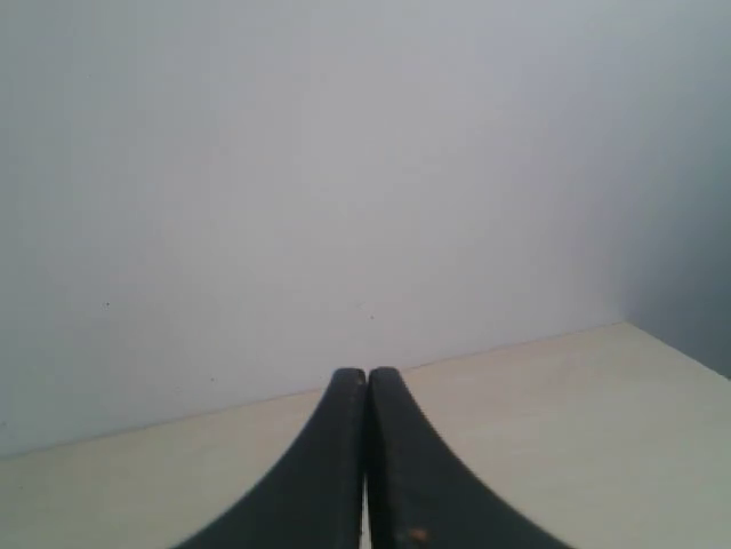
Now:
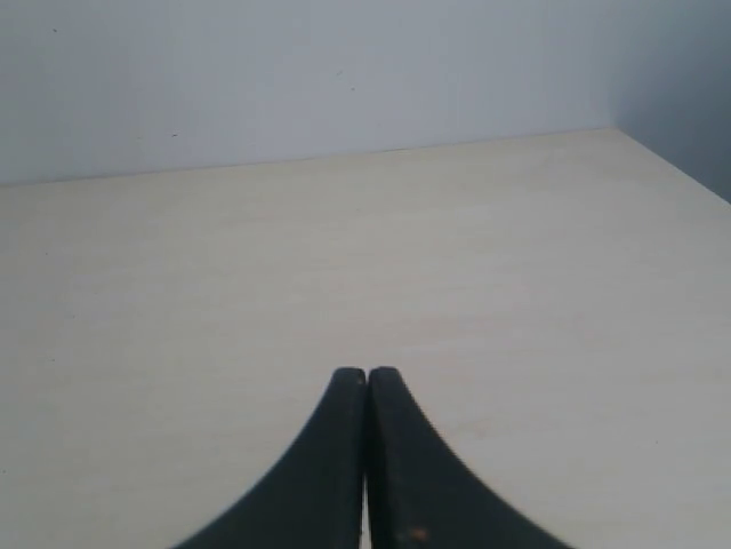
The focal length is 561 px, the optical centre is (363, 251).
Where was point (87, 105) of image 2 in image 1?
[131, 364]
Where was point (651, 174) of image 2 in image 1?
[668, 368]
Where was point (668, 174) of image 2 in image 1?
[685, 366]
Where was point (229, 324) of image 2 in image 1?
out of view
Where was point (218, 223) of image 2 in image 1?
[253, 468]
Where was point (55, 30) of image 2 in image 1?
[106, 305]
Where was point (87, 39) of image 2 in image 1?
[134, 308]
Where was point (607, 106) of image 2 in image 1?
[609, 304]
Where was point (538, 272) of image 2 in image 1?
[575, 495]
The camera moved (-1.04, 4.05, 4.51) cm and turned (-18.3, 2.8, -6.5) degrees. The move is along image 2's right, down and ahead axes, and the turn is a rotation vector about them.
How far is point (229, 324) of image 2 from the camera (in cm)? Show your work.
In image 1: out of view, so can't triangulate
Depth ≈ 42.0 cm
